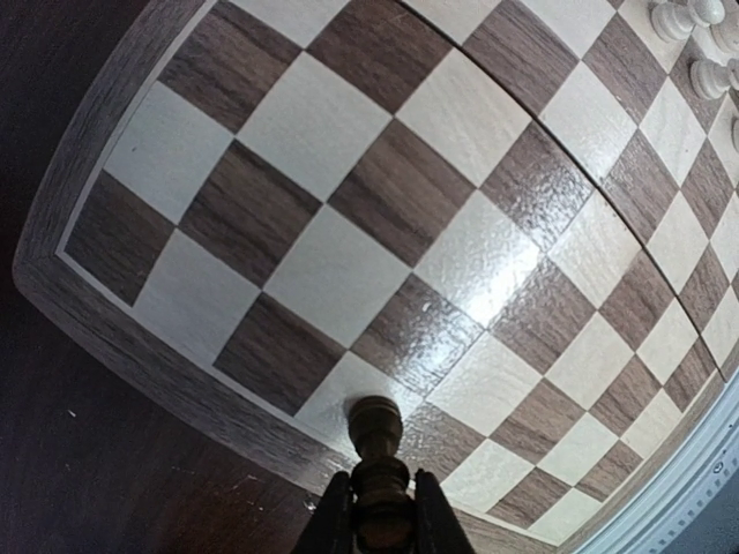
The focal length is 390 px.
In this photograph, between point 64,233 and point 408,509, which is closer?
point 408,509

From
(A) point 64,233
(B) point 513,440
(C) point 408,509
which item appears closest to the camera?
(C) point 408,509

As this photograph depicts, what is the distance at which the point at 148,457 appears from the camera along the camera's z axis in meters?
0.143

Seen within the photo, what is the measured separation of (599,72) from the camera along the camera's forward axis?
98mm

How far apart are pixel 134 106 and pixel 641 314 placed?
0.181m

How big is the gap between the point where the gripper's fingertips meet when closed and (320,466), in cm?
3.9

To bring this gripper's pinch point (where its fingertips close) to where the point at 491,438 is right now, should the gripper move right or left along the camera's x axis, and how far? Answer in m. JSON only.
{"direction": "right", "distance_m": 0.039}

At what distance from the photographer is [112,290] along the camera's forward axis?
0.328ft

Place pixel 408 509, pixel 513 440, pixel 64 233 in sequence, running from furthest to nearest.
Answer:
pixel 513 440 > pixel 64 233 > pixel 408 509

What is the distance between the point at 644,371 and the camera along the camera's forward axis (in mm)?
130

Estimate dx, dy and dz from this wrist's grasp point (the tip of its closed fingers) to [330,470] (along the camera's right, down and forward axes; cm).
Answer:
(-1.8, 1.1, 3.2)

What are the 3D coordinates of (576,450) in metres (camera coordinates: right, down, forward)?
(0.081, 0.067, 0.137)

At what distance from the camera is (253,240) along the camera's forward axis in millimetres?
102

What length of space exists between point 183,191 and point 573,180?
114 mm

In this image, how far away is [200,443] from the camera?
14.4 cm

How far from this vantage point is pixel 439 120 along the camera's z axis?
0.098 m

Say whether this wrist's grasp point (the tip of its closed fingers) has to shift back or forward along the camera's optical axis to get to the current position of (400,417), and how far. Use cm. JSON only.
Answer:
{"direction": "forward", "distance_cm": 2.4}

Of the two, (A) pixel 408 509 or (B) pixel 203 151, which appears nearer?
(A) pixel 408 509

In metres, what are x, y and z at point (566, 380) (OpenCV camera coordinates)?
(0.067, 0.033, 0.126)

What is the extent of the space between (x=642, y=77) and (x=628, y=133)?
0.91 inches

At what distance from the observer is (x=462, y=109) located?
9.8 cm

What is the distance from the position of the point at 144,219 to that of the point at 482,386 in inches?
4.56

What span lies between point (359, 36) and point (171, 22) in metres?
0.055

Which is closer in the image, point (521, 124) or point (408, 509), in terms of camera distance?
point (408, 509)

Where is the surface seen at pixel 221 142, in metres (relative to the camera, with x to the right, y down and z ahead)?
(-0.042, -0.039, 0.093)

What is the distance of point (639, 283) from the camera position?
0.119 m
